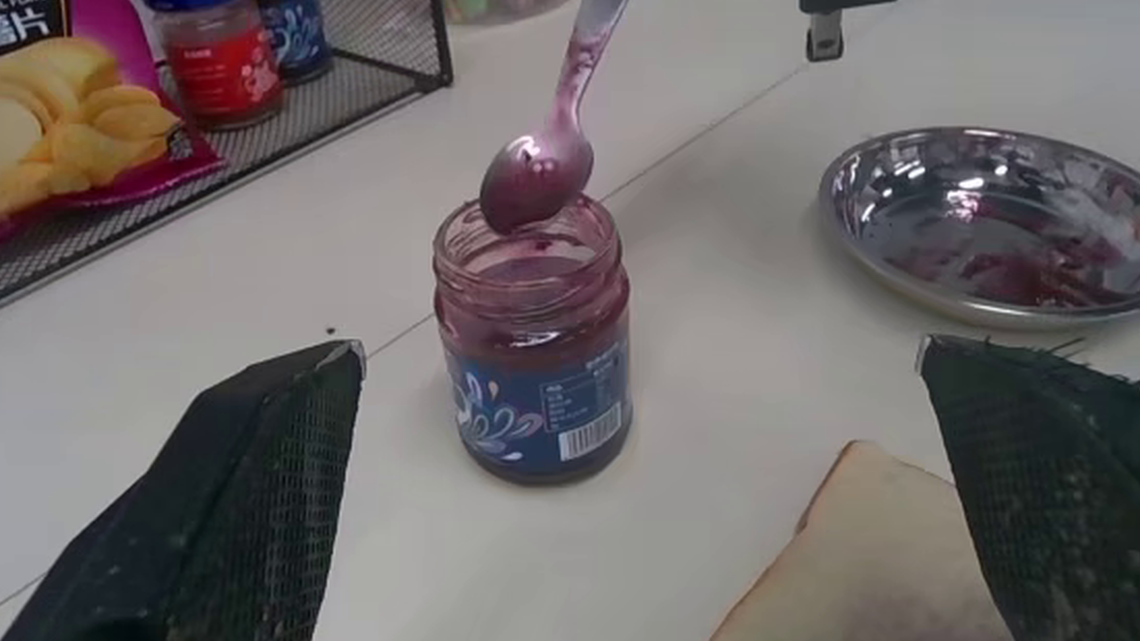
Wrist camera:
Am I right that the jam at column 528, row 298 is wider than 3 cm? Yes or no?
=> yes
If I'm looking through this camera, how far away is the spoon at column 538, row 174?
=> roughly 22 cm
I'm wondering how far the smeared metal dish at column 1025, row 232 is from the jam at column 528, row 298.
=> roughly 23 cm
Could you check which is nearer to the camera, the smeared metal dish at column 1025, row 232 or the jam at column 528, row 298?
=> the jam
